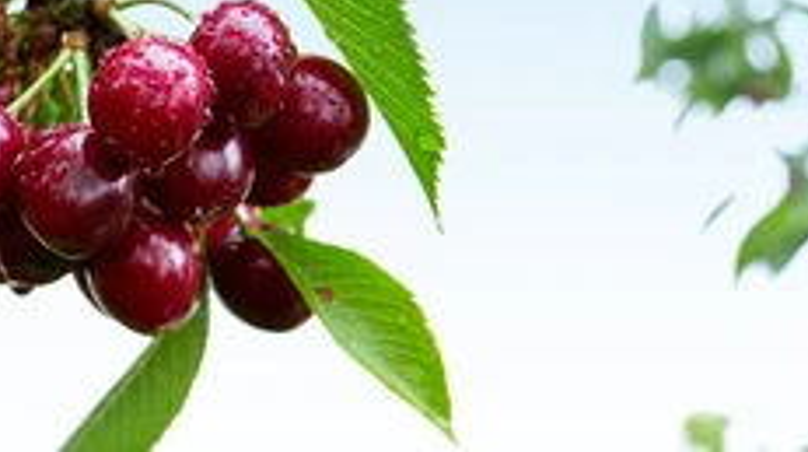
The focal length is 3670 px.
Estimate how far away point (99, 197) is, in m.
0.757
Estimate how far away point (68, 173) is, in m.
0.754
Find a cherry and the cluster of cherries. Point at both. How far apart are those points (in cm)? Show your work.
Cherry: pixel (152, 99), depth ≈ 74.3 cm
Cluster of cherries: pixel (12, 166), depth ≈ 76.4 cm
Gap across the image ≈ 3.5 cm
Depth gap = 76.4 - 74.3 = 2.1 cm
Distance = √(gap across the image² + depth gap²) = √(3.5² + 2.1²) = 4.1 cm
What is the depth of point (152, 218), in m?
0.788
